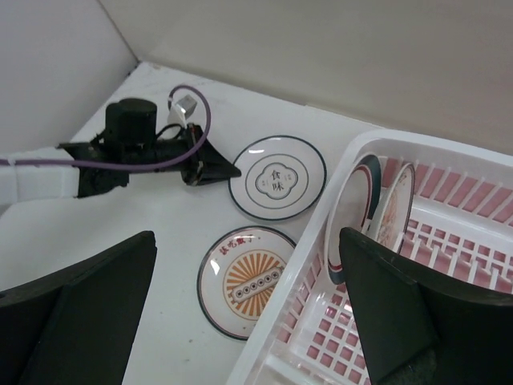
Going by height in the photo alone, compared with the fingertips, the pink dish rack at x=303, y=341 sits lower.
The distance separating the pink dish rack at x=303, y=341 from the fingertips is 13.8in.
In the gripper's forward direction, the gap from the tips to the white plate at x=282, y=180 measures 12.3in.
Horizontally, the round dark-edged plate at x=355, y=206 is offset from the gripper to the right.
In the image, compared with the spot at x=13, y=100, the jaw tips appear lower.
